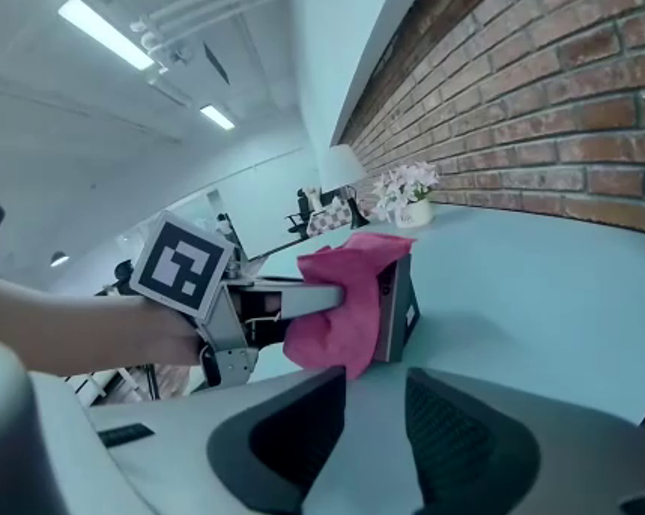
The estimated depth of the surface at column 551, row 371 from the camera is 121 mm.
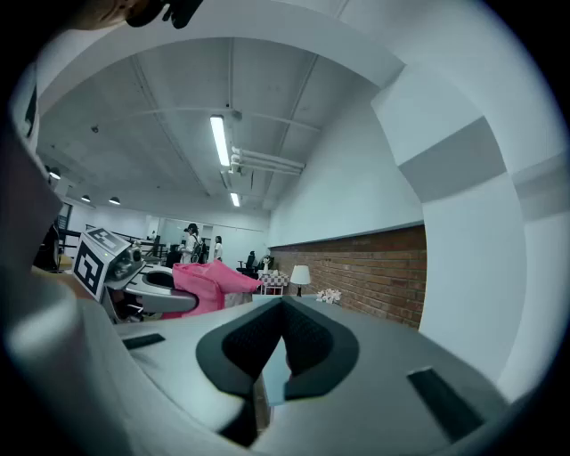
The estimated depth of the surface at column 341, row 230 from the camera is 1086 mm.
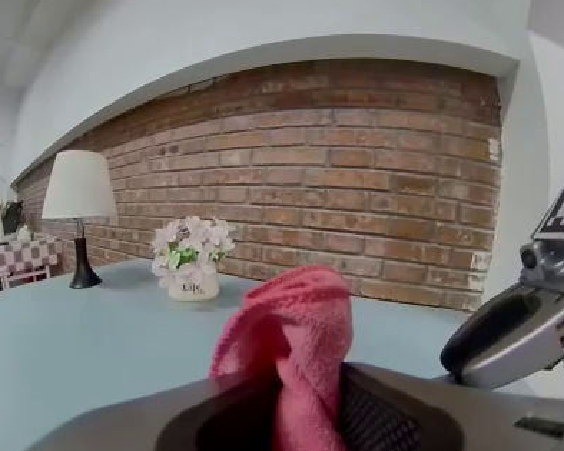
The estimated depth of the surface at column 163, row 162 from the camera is 780 mm.
